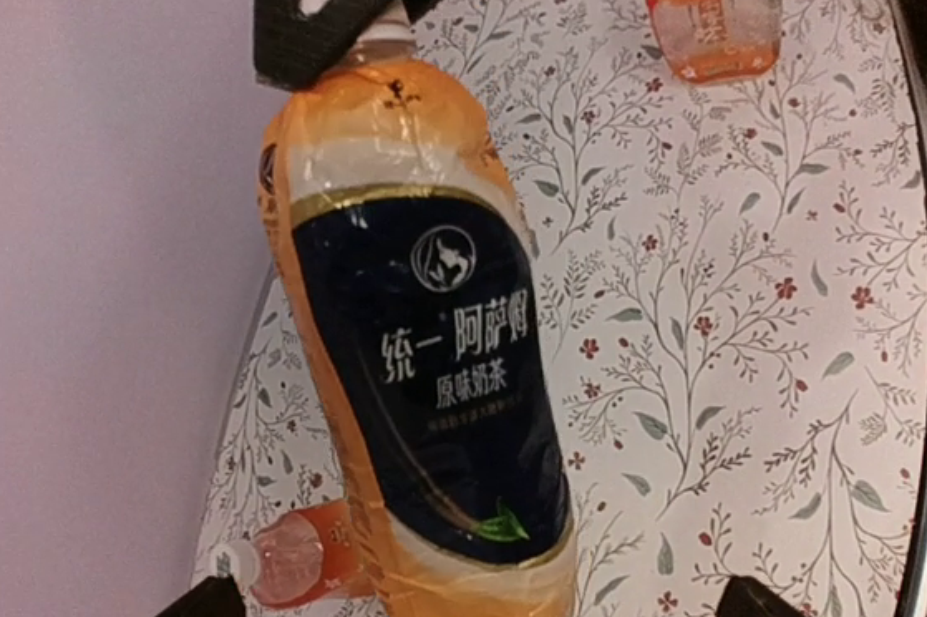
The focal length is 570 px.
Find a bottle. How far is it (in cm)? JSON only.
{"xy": [395, 228], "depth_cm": 11.7}
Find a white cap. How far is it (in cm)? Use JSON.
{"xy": [234, 559], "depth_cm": 30.9}
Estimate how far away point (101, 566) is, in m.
0.51
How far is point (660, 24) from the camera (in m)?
0.43
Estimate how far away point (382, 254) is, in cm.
11.8
